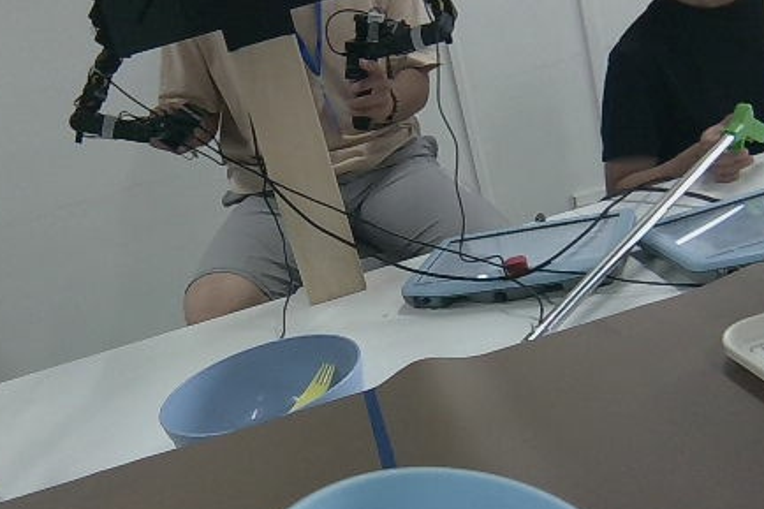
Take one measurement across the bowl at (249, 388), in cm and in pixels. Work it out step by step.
Physical size ≈ 19.5 cm
Edge pixels: (159, 416), (359, 352)
Size in the image = √((359 - 159)² + (416 - 352)²) = 210 px
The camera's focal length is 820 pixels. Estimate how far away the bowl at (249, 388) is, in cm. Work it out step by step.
Distance = focal length · physical size / size in the image = 820 · 19.5 / 210 = 76.1 cm
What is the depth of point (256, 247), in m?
1.462
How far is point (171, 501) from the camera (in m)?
0.585
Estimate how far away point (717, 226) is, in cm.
102.1
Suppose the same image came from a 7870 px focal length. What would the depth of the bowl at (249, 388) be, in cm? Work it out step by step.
Distance = focal length · physical size / size in the image = 7870 · 19.5 / 210 = 730.8 cm
